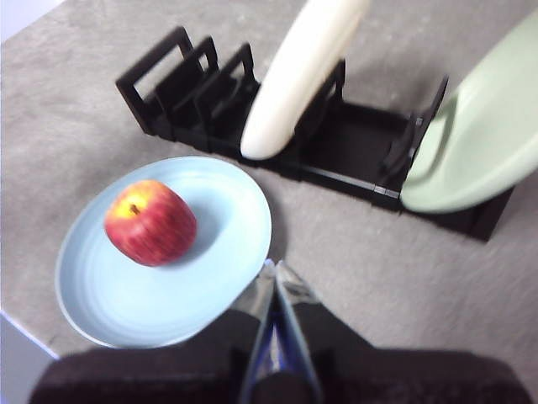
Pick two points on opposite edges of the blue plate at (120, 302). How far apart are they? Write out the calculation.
Physical size: about 19.8 cm
Edges: (73, 326), (251, 178)
Size in pixels = sqrt((251 - 73)^2 + (326 - 178)^2) = 231 px
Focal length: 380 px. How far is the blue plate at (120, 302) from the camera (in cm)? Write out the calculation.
Depth = focal length * physical size / size in pixels = 380 * 19.8 / 231 = 32.6 cm
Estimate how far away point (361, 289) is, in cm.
31.4
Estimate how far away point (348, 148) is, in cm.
40.2
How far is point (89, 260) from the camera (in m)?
0.36
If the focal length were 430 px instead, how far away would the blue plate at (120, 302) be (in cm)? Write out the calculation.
Depth = focal length * physical size / size in pixels = 430 * 19.8 / 231 = 36.9 cm
